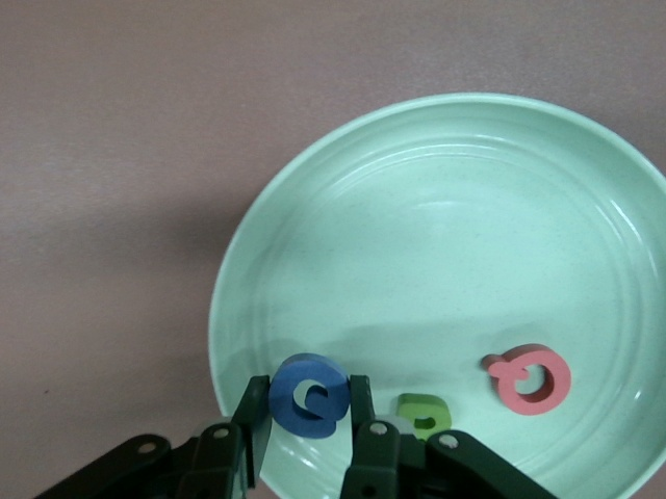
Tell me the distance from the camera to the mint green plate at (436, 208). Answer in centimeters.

Around 17.1 cm

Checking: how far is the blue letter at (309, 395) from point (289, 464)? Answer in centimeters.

Around 5.6 cm

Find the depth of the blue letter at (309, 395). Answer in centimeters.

Around 14.7 cm

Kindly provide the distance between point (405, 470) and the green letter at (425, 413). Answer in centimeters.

Around 8.2 cm

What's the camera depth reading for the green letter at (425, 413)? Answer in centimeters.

Around 18.3 cm

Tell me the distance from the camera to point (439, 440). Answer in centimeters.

Around 10.9 cm

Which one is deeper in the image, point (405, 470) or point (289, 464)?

Point (289, 464)

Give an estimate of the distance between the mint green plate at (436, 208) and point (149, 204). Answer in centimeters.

Around 12.7 cm

